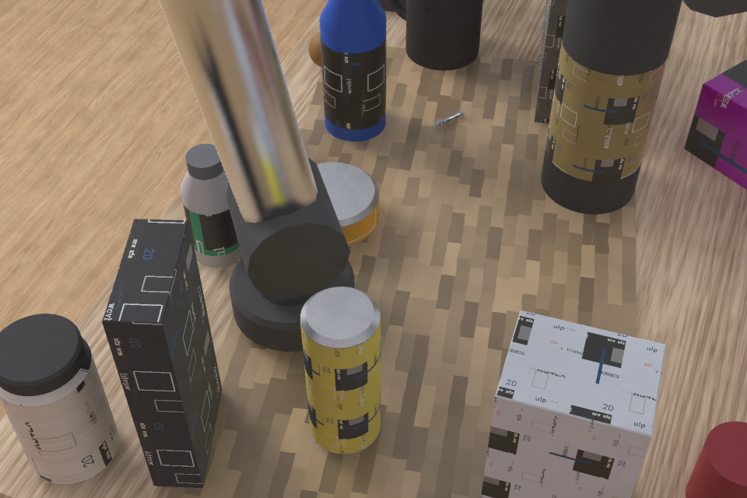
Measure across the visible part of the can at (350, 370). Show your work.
Physical size ≈ 5.1 cm
Endpoints: (305, 370), (380, 370)
Size in pixels = 380 - 305 = 75 px
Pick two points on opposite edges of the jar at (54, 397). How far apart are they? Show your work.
Physical size ≈ 6.4 cm
Endpoints: (7, 414), (101, 382)
Size in pixels = √((101 - 7)² + (414 - 382)²) = 99 px
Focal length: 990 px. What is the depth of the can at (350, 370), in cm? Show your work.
Distance = focal length × physical size / size in pixels = 990 × 5.1 / 75 = 67.3 cm
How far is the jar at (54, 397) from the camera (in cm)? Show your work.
Distance = focal length × physical size / size in pixels = 990 × 6.4 / 99 = 64.0 cm
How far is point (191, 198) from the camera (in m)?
0.814
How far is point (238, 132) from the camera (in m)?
0.652
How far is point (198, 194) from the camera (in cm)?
81.0
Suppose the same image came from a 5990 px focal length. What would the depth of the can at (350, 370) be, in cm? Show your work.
Distance = focal length × physical size / size in pixels = 5990 × 5.1 / 75 = 407.3 cm
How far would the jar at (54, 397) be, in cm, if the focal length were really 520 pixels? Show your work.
Distance = focal length × physical size / size in pixels = 520 × 6.4 / 99 = 33.6 cm
